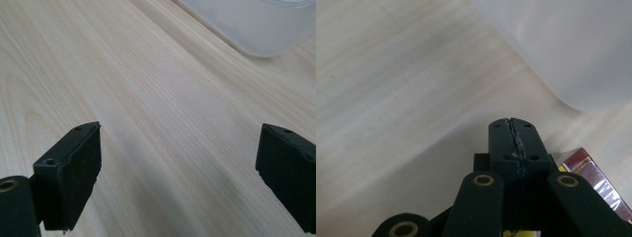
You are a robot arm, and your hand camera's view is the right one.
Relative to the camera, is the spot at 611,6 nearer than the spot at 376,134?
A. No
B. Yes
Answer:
A. No
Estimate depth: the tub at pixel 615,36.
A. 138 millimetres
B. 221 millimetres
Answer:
A. 138 millimetres
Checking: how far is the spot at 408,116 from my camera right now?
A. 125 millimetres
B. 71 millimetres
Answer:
A. 125 millimetres
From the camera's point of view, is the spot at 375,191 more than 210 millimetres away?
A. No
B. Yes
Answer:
A. No
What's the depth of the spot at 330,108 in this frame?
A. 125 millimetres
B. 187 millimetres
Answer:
A. 125 millimetres
